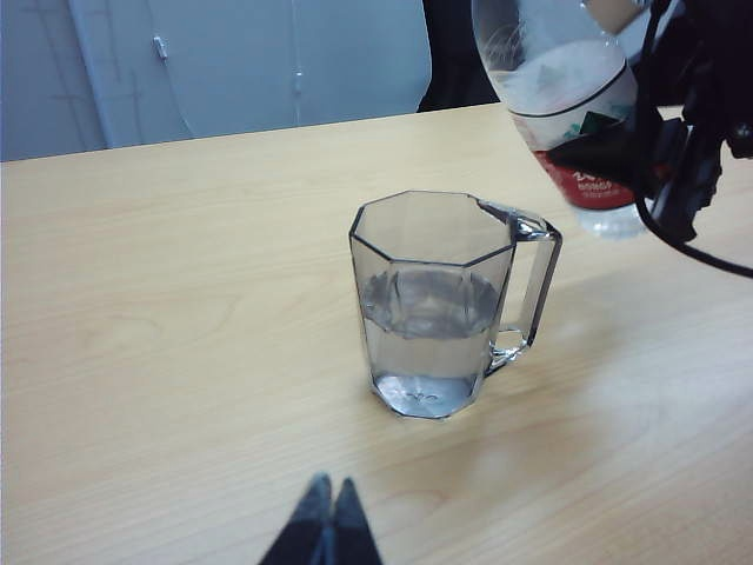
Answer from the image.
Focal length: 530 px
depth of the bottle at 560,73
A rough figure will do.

Approximately 0.27 m.

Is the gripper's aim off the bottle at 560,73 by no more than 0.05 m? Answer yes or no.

No.

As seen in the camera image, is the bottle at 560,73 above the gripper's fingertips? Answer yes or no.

Yes.

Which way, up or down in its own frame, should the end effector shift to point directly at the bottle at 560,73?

Up.

